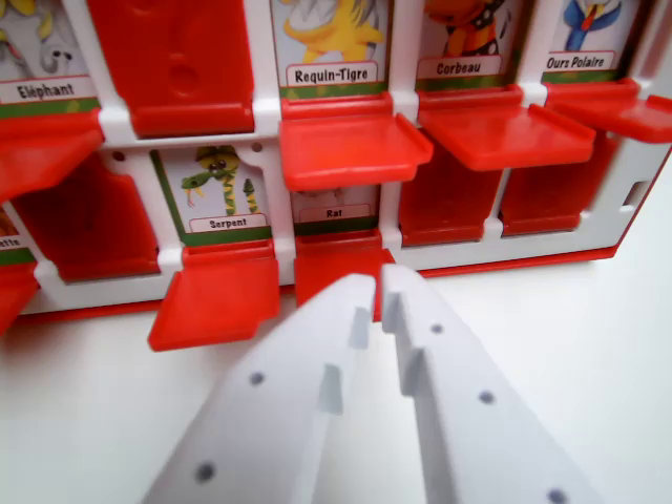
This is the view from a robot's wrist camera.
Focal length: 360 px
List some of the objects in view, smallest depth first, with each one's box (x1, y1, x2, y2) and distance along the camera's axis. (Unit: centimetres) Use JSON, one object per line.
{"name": "animal picture card", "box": [0, 0, 99, 119], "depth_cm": 7.6}
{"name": "animal picture card", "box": [270, 0, 393, 99], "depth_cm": 8.0}
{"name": "animal picture card", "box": [416, 0, 530, 91], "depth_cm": 8.5}
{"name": "animal picture card", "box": [543, 0, 651, 83], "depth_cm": 8.9}
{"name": "animal picture card", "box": [0, 207, 35, 266], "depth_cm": 10.0}
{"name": "animal picture card", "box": [151, 146, 271, 246], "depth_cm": 10.0}
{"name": "animal picture card", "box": [291, 185, 380, 235], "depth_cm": 10.8}

